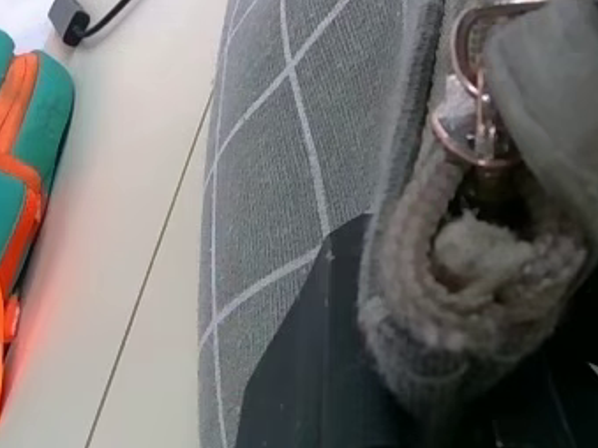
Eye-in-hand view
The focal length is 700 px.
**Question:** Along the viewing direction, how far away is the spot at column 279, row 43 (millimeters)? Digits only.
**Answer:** 142

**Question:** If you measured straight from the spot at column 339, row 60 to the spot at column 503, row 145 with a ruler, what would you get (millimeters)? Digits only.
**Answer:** 66

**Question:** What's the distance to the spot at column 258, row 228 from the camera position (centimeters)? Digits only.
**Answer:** 12.5

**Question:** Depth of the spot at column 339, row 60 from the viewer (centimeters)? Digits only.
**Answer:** 12.1

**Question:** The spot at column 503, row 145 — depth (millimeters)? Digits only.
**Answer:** 60

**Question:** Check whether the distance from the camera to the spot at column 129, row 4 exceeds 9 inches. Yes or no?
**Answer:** yes

